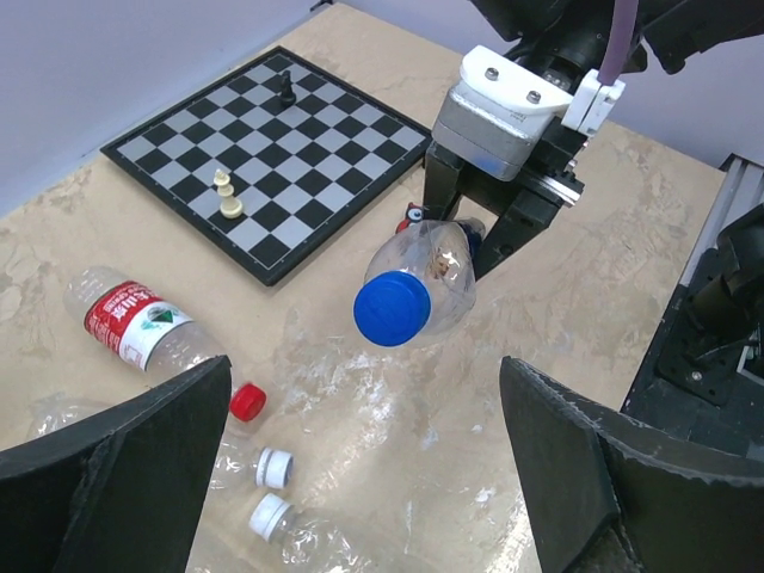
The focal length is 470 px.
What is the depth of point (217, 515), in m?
0.395
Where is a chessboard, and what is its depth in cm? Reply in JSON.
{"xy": [306, 164], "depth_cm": 59.1}
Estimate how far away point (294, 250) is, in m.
0.522
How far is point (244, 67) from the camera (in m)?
0.693
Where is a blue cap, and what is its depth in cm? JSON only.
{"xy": [390, 309], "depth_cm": 20.1}
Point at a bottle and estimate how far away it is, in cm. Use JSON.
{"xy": [418, 293], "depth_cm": 20.2}
